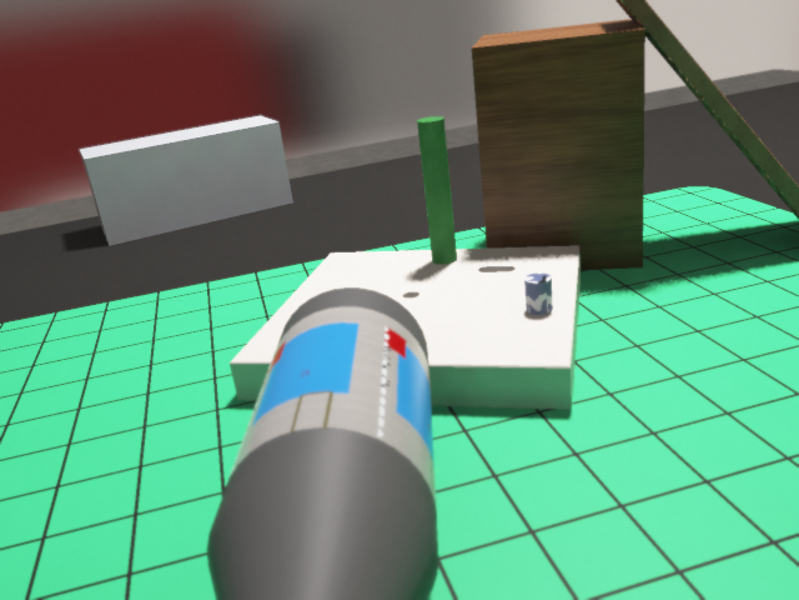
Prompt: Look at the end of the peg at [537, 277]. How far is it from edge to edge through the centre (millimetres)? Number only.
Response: 10

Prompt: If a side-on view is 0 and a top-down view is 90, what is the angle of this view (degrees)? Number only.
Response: 23

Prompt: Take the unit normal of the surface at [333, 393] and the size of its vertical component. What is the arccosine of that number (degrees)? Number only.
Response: 9

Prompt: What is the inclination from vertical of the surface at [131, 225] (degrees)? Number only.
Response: 0

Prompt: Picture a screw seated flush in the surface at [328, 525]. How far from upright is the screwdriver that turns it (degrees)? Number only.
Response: 28

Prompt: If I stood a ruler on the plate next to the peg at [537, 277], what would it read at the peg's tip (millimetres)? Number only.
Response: 12

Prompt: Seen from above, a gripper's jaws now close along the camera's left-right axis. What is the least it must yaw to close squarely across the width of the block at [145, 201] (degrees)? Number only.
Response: 67

